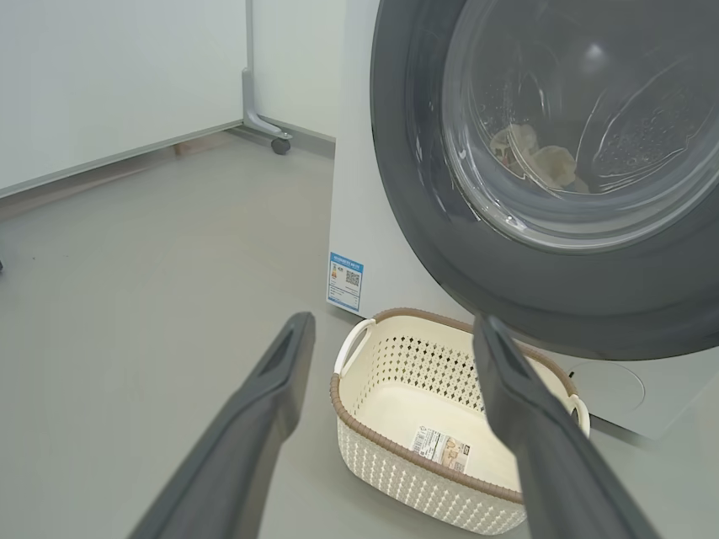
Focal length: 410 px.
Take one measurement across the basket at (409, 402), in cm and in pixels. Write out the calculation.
Real size ≈ 27.7 cm
Edge pixels: (379, 314), (451, 524)
Size in the image = sqrt((451 - 379)^2 + (524 - 314)^2) = 222 px
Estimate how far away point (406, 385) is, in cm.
66.9
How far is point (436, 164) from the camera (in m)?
0.53
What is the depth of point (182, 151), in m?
1.38
